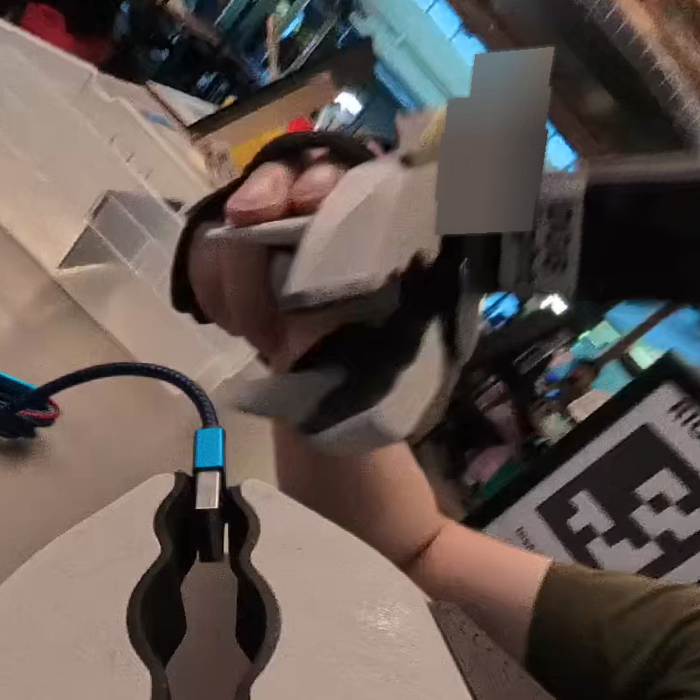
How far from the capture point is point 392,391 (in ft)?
0.662

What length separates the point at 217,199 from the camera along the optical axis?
277mm

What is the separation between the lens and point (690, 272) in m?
0.263

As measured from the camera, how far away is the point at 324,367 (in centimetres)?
24.5

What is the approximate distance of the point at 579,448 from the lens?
35.09 inches

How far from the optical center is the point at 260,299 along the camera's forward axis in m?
0.271
